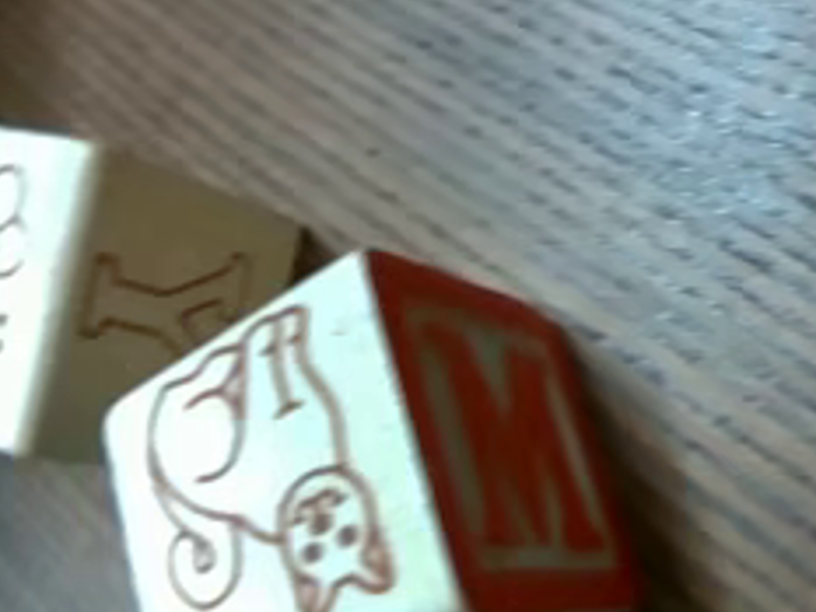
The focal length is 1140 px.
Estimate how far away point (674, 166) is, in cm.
10.6
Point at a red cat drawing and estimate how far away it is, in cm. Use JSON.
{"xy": [257, 484], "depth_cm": 8.8}
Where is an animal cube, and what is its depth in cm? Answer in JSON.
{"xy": [372, 540], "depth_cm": 8.2}
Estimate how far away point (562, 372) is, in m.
0.107
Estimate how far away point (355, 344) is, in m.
0.085
